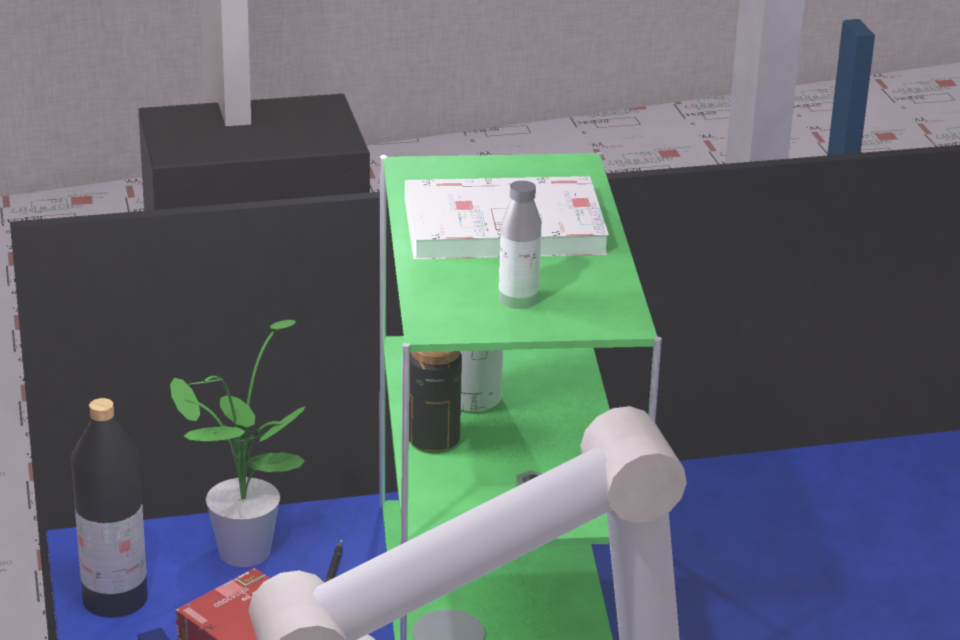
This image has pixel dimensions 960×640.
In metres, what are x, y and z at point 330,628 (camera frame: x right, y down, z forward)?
(-0.155, 0.320, 2.276)

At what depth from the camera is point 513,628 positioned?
294.2 centimetres

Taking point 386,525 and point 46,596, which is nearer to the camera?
point 386,525

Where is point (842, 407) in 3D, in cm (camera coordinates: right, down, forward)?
(61.6, 14.9, 373.0)

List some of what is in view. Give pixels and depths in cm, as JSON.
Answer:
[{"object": "pen", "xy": [334, 562], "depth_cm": 305.9}]

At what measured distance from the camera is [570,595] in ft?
9.869

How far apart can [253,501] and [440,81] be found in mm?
3172

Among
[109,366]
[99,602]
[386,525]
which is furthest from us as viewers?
[109,366]

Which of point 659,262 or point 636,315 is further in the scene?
point 659,262

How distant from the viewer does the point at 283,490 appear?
139.90 inches

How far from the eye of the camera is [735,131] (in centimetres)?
446.1

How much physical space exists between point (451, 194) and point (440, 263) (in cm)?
13.5

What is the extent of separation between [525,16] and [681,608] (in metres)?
3.309

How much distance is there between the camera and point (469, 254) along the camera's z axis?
2.677m

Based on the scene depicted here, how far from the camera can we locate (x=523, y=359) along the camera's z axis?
3012 millimetres

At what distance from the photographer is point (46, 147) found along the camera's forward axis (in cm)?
573.9

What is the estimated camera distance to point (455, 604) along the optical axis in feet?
9.790

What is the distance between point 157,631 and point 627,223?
1034 millimetres
